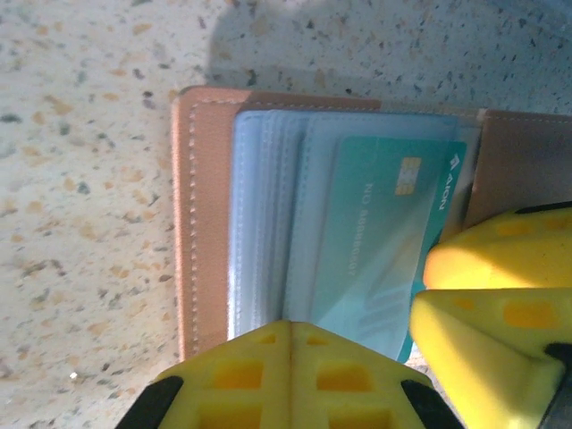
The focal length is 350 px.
Query: How far is the teal credit card located at <391, 188> beyond where the jaws currently end, along the gripper axis?
Result: 2 cm
Query: The gripper should point straight at the teal credit card located at <391, 188>. How far must it move in each in-plane direction?
Result: right: 3 cm / up: 4 cm
